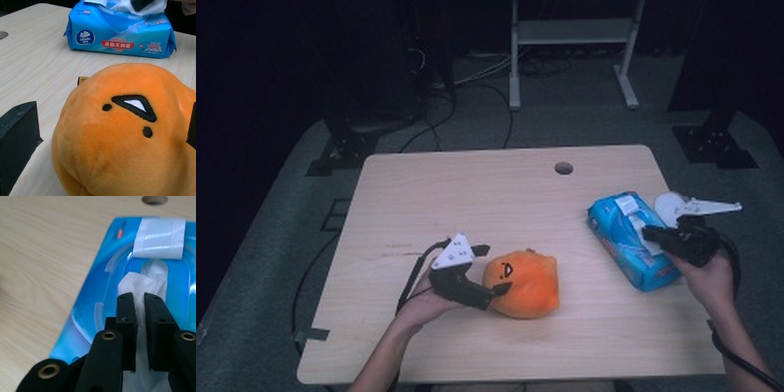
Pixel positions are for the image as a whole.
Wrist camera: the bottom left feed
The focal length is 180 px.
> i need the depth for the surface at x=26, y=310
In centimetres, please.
22.1cm
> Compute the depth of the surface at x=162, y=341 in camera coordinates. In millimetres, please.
71mm
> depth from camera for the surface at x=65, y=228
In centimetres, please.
31.0cm
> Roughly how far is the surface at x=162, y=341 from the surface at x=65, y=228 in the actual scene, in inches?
11.2in
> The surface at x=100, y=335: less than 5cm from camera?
no
